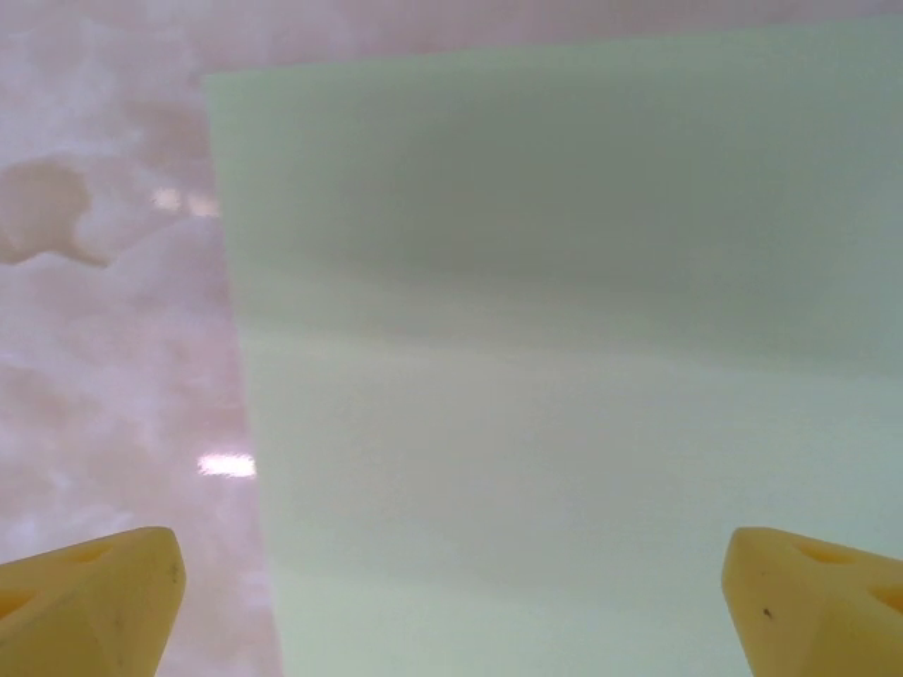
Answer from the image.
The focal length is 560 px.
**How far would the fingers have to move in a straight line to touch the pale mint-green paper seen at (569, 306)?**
roughly 2.8 inches

